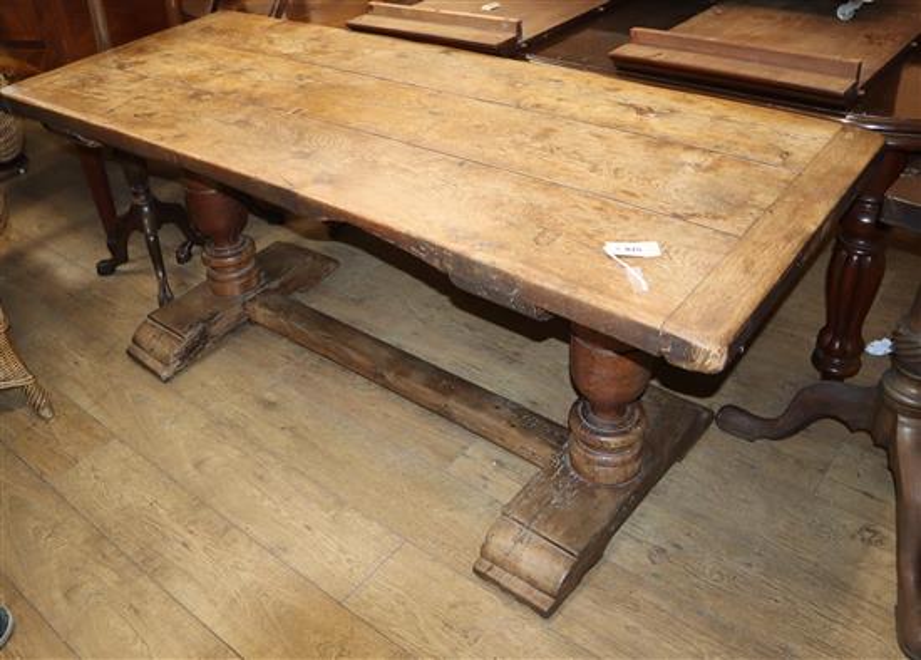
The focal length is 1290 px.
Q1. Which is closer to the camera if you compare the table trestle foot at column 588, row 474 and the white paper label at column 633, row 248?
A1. white paper label

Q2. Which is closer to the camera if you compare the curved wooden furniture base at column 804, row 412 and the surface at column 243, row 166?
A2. surface at column 243, row 166

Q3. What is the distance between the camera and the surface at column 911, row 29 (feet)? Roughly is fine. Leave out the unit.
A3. 9

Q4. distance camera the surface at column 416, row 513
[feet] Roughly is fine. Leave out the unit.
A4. 10

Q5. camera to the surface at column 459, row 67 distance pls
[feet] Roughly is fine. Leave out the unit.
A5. 10

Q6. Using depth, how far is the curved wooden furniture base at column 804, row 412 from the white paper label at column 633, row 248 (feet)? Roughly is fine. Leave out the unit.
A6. 3

